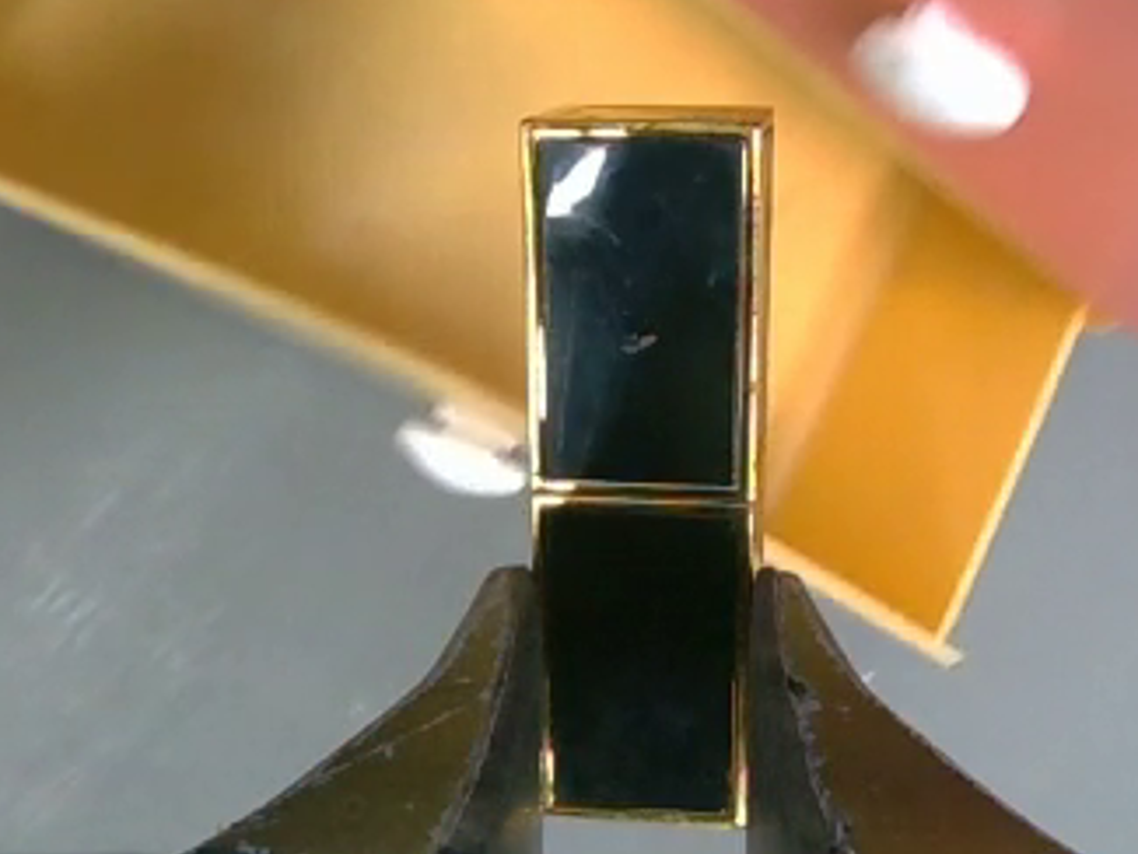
Where in the image do you see the gold-black rectangular case, and how far from the camera (in inches)? Answer "N/A" if you can't see it.
=> column 642, row 351, 5 inches
Find the depth of the white knob at column 940, row 71. Roughly is fine. Answer "N/A" if you can't see it.
=> It's roughly 6 inches from the lens.
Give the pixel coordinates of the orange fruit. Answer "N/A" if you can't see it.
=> N/A
